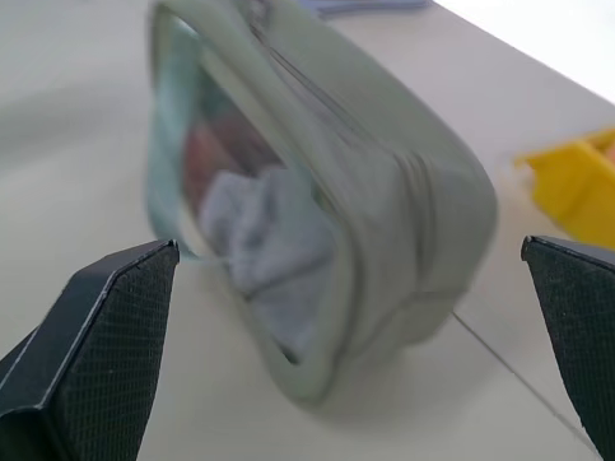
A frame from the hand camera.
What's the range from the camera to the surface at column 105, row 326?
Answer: Roughly 0.068 m.
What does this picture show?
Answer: A blurry grey-green zippered pouch with a clear window sits on a pale surface between two dark gripper fingers, with part of a yellow object at the right.
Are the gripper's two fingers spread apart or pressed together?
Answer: The two fingers are spread apart.
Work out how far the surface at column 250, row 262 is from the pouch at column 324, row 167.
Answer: Roughly 0.111 m.
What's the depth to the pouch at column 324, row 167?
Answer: Roughly 0.201 m.
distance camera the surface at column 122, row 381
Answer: Roughly 0.073 m.
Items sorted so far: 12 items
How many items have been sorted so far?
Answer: 12 items
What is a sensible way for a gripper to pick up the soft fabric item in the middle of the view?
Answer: Pinch its fabric sides gently
